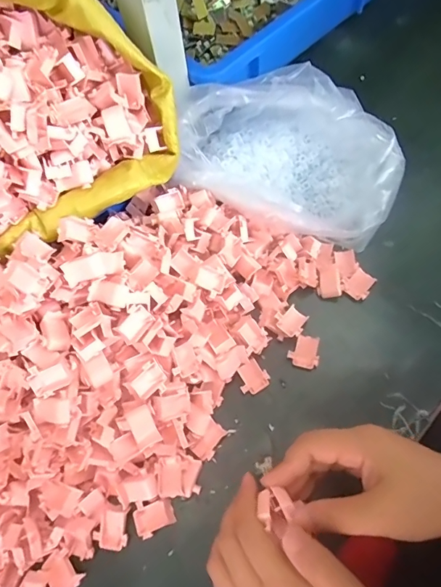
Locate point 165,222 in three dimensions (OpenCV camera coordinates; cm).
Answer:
(-5.3, -6.9, 40.0)

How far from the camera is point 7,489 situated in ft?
1.124

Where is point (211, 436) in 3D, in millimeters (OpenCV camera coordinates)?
(-8, 132, 378)

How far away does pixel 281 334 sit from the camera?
0.399m

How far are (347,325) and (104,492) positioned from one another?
0.903ft

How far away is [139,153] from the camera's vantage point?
1.250 feet

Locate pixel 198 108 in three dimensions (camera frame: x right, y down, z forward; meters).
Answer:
(-0.023, -0.196, 0.433)

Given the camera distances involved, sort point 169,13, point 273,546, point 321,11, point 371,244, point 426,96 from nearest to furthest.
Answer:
point 273,546 < point 169,13 < point 321,11 < point 426,96 < point 371,244

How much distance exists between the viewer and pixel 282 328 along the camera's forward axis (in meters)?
0.396

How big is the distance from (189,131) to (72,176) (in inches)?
5.91

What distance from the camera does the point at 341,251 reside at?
0.432 meters

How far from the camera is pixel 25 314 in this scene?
1.159 feet

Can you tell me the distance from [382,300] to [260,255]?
0.433 ft

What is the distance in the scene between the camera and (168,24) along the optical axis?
0.389 metres

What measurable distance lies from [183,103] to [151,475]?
1.204ft

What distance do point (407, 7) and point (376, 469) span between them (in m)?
0.629

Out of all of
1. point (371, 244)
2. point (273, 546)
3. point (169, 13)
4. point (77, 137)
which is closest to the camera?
point (273, 546)

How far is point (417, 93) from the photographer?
60.9 centimetres

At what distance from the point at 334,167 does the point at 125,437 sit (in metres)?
0.360

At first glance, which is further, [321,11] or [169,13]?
[321,11]

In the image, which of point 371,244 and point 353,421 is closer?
point 353,421

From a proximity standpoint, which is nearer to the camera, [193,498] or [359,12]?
[193,498]

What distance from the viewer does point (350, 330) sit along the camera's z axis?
408 millimetres
